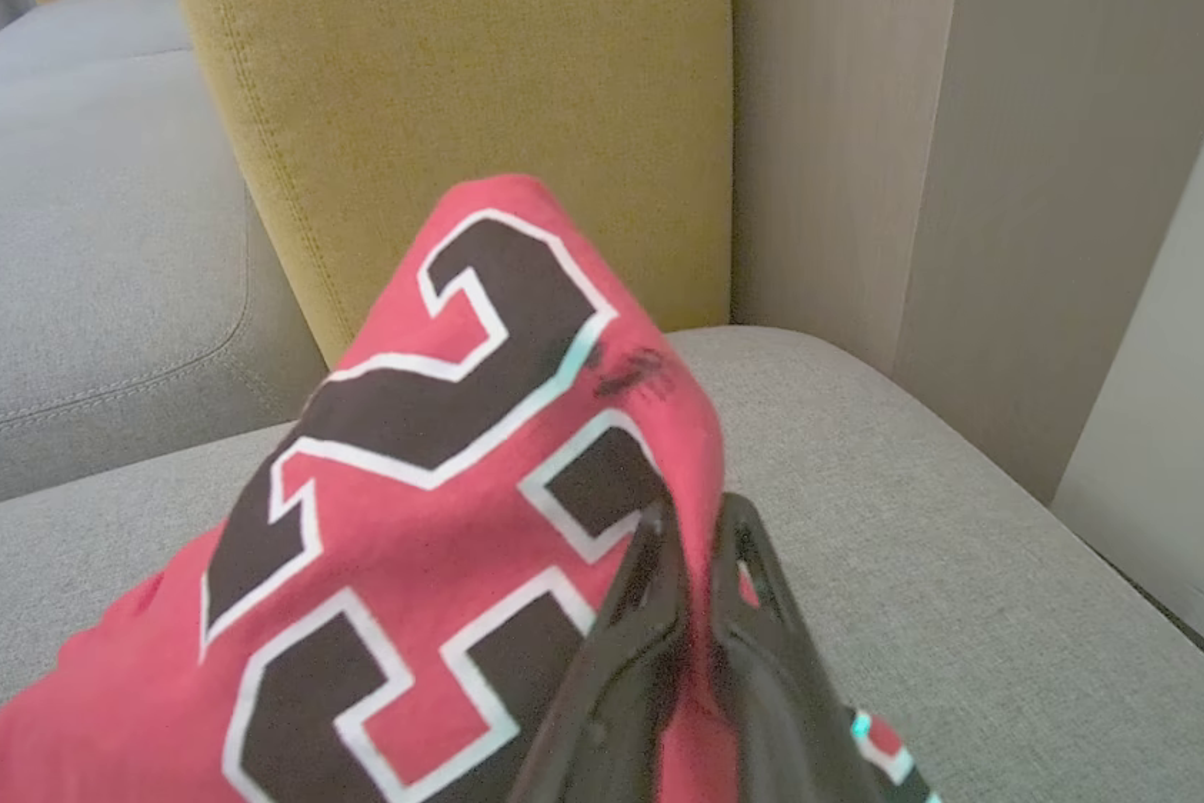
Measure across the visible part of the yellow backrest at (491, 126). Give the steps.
Actual size ≈ 29.4 cm
Edge pixels: (227, 126), (731, 126)
Size in pixels = 731 − 227 = 504 px
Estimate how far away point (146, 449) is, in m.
0.456
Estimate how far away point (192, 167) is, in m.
0.688
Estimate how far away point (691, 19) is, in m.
0.412
